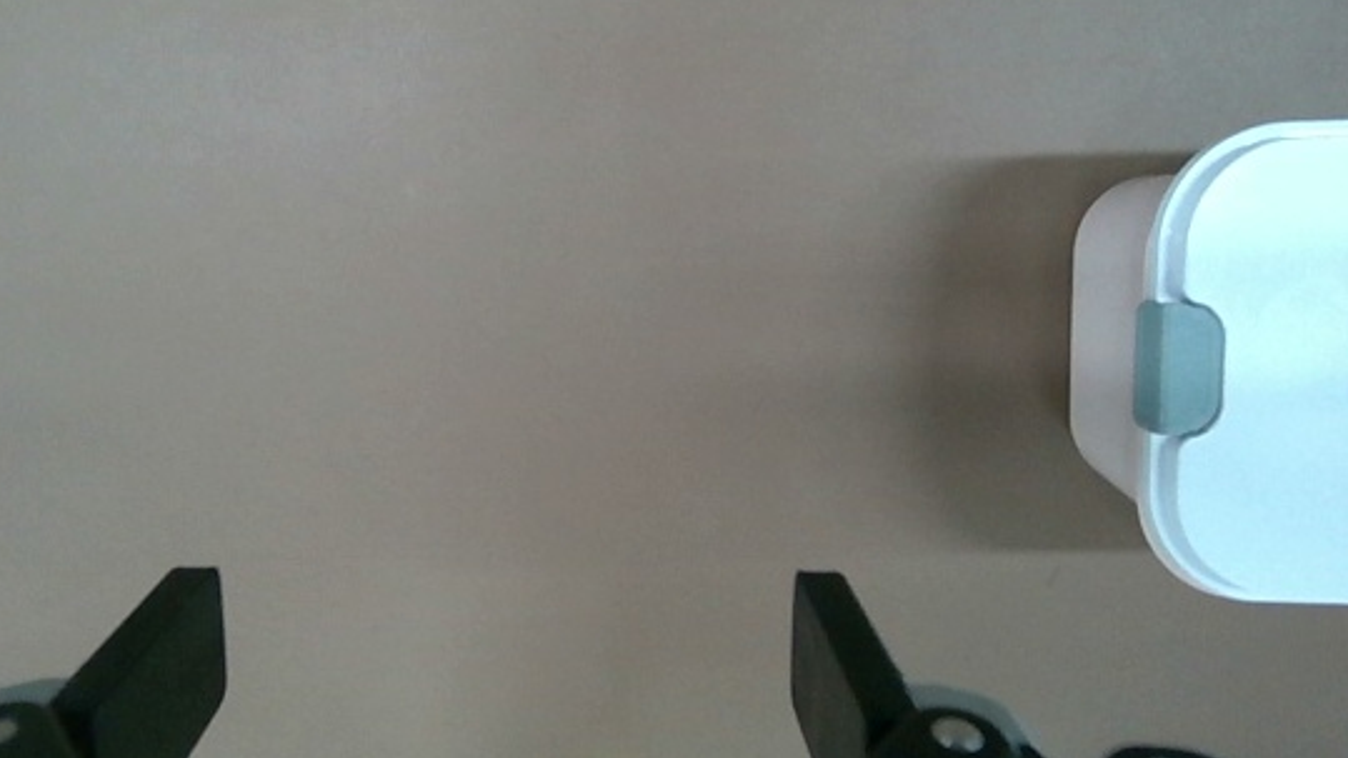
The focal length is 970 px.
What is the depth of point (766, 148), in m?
0.619
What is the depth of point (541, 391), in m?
0.640
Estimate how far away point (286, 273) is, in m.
0.638
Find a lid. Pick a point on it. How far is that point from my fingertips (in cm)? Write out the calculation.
Where the fingertips would meet: pixel (507, 625), depth ≈ 16.4 cm
Lid: pixel (1246, 384), depth ≈ 47.2 cm
Ahead = object depth - fingertip depth = 47.2 - 16.4 = 30.8 cm
Right of the fingertips ≈ 34.4 cm
Down from the fingertips ≈ 0.0 cm
Distance = √(ahead² + right² + down²) = √(30.8² + 34.4² + 0.0²) = 46.2 cm
